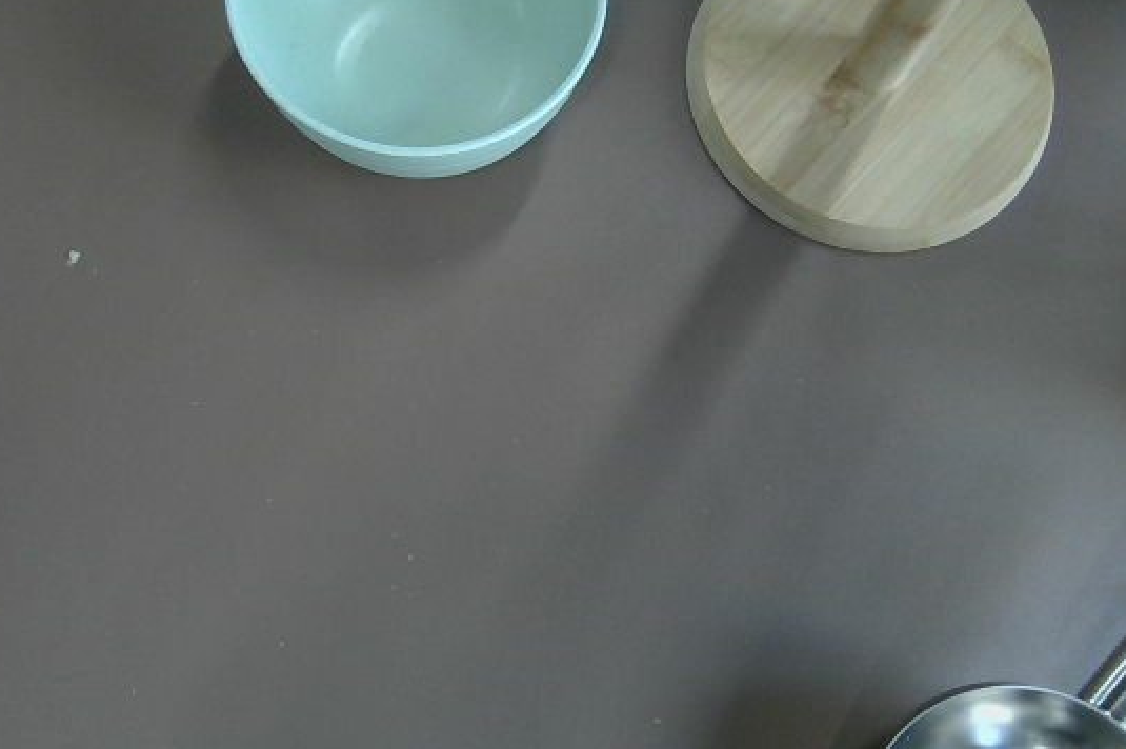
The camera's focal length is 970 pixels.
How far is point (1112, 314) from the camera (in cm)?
38.4
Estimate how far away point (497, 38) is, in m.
0.39
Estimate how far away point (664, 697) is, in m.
0.34
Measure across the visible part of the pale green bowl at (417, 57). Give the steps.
True span ~ 11.8 cm
Edge pixels: (243, 59), (588, 59)
Apparent span = 588 - 243 = 345 px
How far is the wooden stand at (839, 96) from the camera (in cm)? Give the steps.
True span ~ 14.6 cm
Edge pixels: (689, 96), (1051, 96)
Apparent span = 1051 - 689 = 362 px
Distance = focal length * true span / apparent span = 970 * 14.6 / 362 = 39.1 cm
